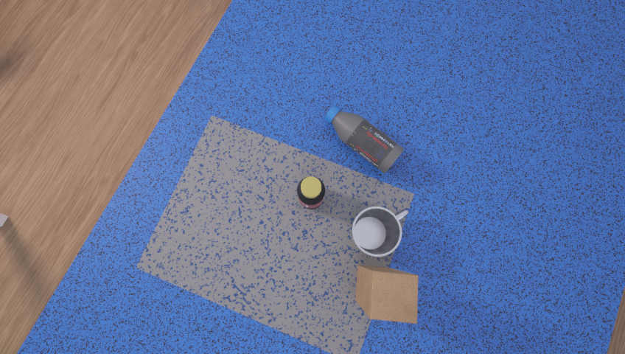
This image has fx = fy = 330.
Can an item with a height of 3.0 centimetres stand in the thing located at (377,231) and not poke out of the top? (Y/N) Y
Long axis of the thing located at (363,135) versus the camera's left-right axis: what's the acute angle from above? 39 deg
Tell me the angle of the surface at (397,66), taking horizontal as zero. 0 deg
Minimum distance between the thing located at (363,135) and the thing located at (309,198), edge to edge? 8.4 centimetres
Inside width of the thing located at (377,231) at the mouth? 6.7 centimetres
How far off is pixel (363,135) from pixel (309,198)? 14.4 centimetres
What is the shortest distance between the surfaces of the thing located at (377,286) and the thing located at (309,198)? 11.5 centimetres
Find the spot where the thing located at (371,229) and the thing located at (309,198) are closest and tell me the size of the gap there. 5.7 centimetres
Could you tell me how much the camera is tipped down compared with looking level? 78 deg
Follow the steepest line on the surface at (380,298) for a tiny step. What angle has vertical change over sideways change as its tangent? 0 deg
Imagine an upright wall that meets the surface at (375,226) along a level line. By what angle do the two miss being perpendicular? 0 deg
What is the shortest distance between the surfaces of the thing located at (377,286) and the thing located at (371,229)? 1.7 centimetres
